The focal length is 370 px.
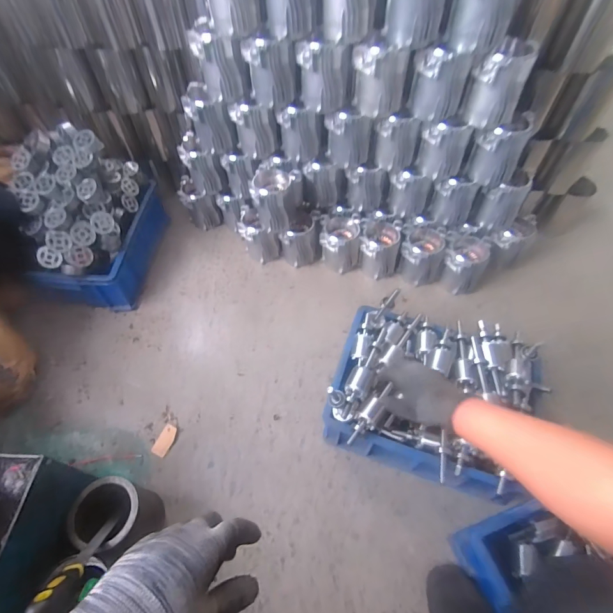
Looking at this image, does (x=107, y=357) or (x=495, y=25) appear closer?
(x=495, y=25)

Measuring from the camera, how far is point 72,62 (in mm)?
960

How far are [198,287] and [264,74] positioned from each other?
1.905 ft

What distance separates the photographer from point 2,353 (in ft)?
2.74

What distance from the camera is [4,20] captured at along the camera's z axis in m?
0.90

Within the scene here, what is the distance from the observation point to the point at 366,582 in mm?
671

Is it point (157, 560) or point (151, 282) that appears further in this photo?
point (151, 282)

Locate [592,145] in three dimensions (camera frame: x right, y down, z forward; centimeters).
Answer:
(74.7, -42.0, 95.9)

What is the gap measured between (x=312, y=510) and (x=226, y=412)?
0.28 meters

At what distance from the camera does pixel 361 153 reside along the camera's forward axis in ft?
2.99

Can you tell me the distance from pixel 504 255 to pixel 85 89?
1.25 meters

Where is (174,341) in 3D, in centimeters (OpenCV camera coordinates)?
(-35.7, 9.5, 98.8)

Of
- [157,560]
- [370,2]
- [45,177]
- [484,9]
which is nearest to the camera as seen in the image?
[157,560]

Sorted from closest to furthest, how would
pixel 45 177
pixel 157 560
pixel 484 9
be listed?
pixel 157 560 → pixel 484 9 → pixel 45 177

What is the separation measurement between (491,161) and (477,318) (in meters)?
0.41

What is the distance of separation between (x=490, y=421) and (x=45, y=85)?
1.36 meters

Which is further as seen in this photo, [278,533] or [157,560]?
[278,533]

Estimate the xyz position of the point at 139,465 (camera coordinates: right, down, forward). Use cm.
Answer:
(-36.2, 34.5, 79.5)

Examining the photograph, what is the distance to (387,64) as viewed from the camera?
717 mm

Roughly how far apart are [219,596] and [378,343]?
0.55 m

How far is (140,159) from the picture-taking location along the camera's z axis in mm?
1202

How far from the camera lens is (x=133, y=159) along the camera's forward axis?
1203 millimetres

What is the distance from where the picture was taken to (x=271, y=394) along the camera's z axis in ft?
2.91
